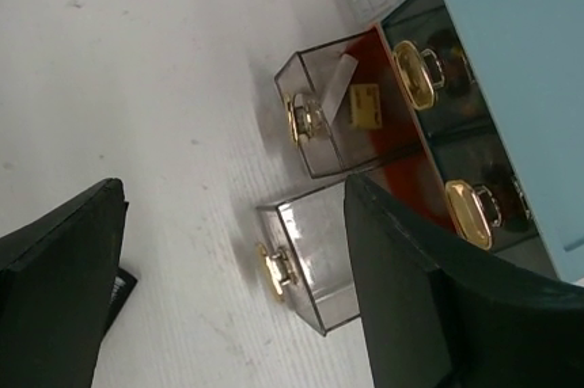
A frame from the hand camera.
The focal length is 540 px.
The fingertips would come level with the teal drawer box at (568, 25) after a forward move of thirteen centimetres.
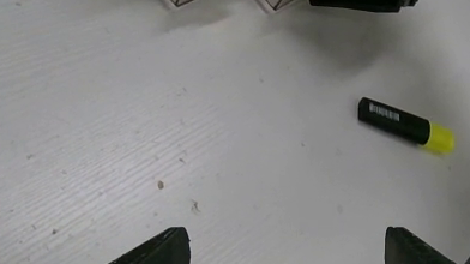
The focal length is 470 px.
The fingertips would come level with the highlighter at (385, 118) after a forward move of twenty-four centimetres.
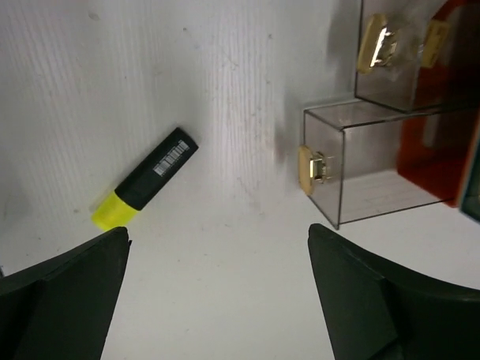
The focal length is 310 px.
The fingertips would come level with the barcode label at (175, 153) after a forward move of ten centimetres.
